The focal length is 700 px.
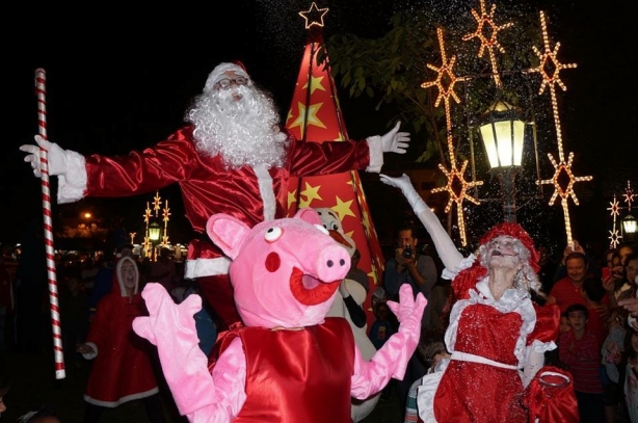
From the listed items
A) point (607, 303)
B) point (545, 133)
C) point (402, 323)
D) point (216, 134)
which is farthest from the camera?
point (545, 133)

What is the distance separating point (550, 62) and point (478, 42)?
92.1 inches

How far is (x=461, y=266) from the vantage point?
417cm

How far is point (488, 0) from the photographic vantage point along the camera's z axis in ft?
25.0

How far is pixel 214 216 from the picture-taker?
314 centimetres

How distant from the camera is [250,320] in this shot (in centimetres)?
295

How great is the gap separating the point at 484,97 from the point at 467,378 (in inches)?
153

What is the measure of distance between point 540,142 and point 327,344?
9457 millimetres

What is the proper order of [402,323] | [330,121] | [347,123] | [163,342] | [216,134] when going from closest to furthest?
1. [163,342]
2. [402,323]
3. [216,134]
4. [330,121]
5. [347,123]

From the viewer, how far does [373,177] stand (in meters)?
26.0

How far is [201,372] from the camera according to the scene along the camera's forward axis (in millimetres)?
2562

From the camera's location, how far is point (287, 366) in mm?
2816

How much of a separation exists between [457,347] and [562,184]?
37.8 ft

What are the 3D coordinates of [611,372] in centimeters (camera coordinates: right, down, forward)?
(240, 132, 571)

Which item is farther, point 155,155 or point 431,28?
point 431,28

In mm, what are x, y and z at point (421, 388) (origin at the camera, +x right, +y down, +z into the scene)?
(587, 1014, 3990)

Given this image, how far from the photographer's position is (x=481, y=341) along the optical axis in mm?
3840

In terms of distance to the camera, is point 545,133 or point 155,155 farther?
point 545,133

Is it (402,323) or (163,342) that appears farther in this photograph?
(402,323)

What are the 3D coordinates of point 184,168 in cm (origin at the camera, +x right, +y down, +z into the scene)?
(-77, -24, 397)

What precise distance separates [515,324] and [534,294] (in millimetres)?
1363

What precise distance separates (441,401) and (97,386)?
3.18 m

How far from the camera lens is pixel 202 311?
5.16 metres
